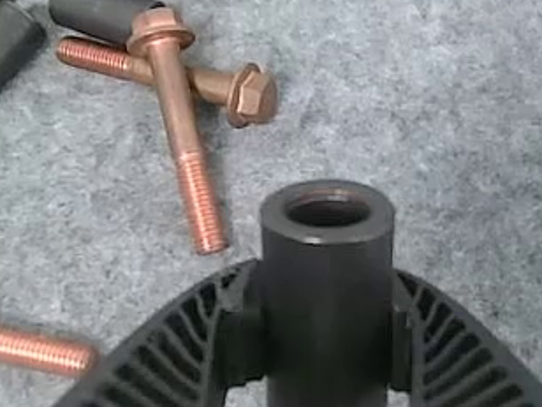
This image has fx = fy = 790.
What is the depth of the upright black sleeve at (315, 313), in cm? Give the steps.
Actual size: about 2.0 cm
Edges: (260, 311), (391, 317)
Apparent size = sqrt((391 - 260)^2 + (317 - 311)^2) = 131 px
Depth = focal length * actual size / apparent size = 790 * 2.0 / 131 = 12.1 cm
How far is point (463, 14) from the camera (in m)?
0.264
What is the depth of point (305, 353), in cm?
12.1
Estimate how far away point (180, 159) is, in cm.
23.5
